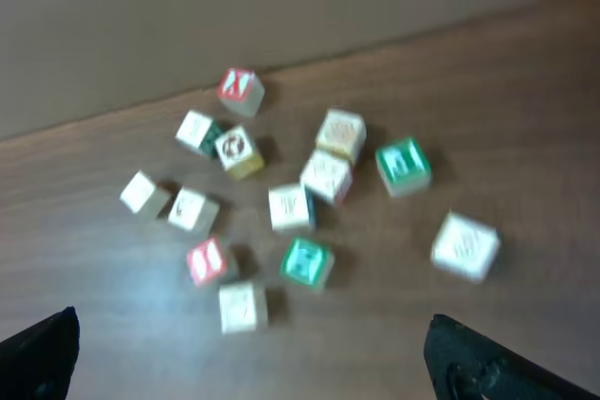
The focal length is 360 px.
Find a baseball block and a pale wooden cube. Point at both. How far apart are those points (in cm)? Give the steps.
Baseball block: at (239, 155), depth: about 31.4 cm
Pale wooden cube: at (467, 243), depth: about 23.4 cm
Gap across the image: about 16.6 cm
Depth gap = 31.4 - 23.4 = 8.0 cm
Total distance = sqrt(gap across the image^2 + depth gap^2) = sqrt(16.6^2 + 8.0^2) = 18.4 cm
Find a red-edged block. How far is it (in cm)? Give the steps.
Position in the image: (209, 259)
Opposite edges: (191, 272), (230, 253)
Apparent size = sqrt((230 - 191)^2 + (272 - 253)^2) = 43 px
True size: about 3.6 cm
Distance from the camera = focal length * true size / apparent size = 360 * 3.6 / 43 = 30.1 cm
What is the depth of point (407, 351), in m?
0.26
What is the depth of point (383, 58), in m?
0.33
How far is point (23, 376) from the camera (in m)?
0.07
